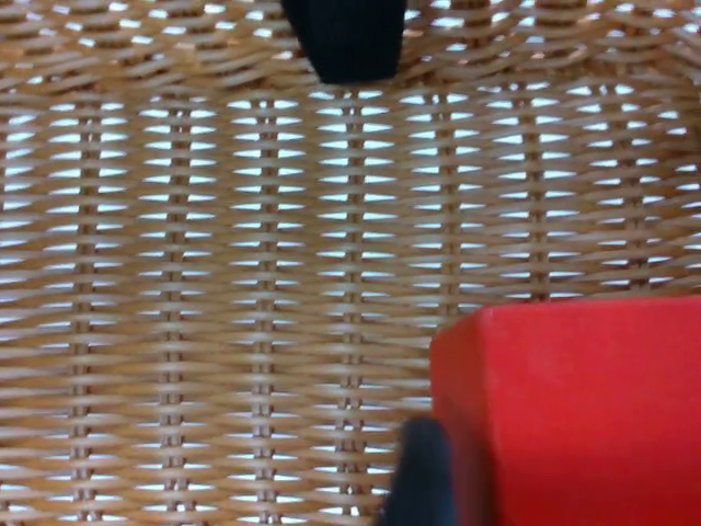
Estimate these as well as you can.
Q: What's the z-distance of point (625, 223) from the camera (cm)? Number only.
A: 18.7
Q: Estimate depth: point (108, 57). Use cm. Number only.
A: 19.1
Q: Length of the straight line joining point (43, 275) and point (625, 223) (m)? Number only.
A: 0.164
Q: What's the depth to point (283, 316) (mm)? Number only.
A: 187
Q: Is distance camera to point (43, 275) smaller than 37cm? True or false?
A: True.
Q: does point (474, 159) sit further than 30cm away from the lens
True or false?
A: False.
